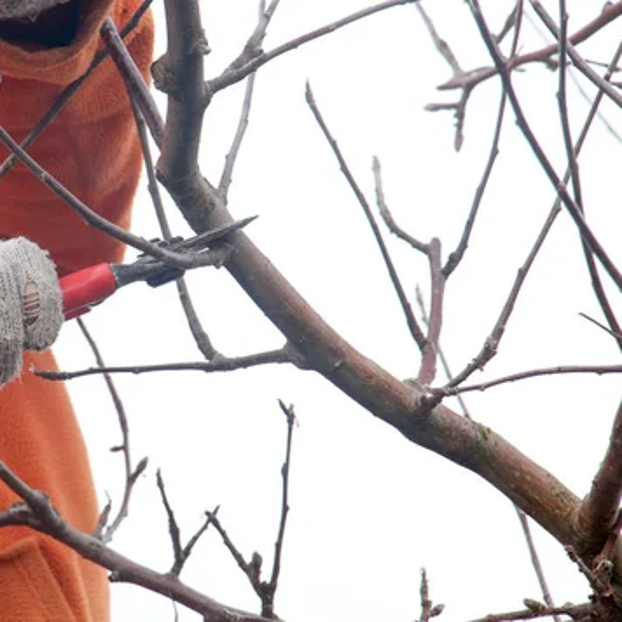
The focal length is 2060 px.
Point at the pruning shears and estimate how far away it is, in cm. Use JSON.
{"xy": [93, 287], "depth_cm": 96.9}
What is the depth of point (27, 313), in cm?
92.0
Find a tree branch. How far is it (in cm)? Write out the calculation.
Location: (369, 219)
Opposite edges: (306, 82), (425, 345)
Apparent size = sqrt((425 - 306)**2 + (345 - 82)**2) = 289 px
Real size ~ 13.4 cm
Depth = focal length * real size / apparent size = 2060 * 13.4 / 289 = 95.5 cm
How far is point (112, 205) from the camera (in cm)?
120.6
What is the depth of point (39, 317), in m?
0.92
